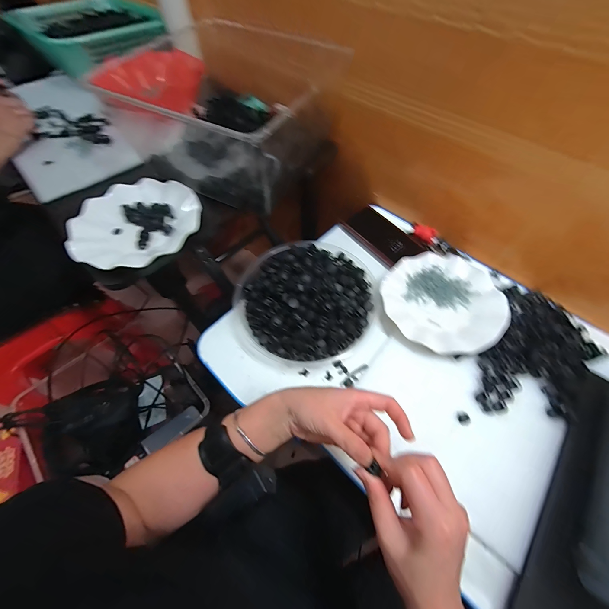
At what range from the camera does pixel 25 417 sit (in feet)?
1.811

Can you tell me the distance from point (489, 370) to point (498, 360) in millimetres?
22

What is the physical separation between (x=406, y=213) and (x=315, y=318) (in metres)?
0.323

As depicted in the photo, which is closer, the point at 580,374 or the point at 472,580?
the point at 472,580

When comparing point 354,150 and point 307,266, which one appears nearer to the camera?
point 307,266

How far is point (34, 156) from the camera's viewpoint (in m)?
0.524

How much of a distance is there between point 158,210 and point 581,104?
22.61 inches

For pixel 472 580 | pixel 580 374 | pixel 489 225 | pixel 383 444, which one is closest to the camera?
pixel 383 444

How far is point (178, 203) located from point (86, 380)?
494mm

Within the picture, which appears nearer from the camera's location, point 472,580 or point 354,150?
point 472,580

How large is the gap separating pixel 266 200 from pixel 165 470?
37.3 cm

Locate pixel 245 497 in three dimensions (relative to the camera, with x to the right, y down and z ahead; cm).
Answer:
(-5.7, 18.7, 26.2)

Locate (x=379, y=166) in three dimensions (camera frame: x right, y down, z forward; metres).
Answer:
(0.148, -0.274, 0.537)

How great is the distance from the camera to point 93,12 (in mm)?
774

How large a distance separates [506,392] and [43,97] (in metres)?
1.140

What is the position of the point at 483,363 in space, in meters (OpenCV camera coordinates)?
(0.266, 0.088, 0.404)

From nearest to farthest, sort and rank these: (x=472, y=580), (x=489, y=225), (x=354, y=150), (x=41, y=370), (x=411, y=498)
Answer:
(x=411, y=498), (x=472, y=580), (x=489, y=225), (x=354, y=150), (x=41, y=370)

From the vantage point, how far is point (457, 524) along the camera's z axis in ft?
0.669

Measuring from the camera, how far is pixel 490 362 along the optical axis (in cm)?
40.4

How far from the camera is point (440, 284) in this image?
47.1 cm

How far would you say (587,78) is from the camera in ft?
0.982

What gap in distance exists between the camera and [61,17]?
0.733 metres

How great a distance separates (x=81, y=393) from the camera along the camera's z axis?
58.5 cm
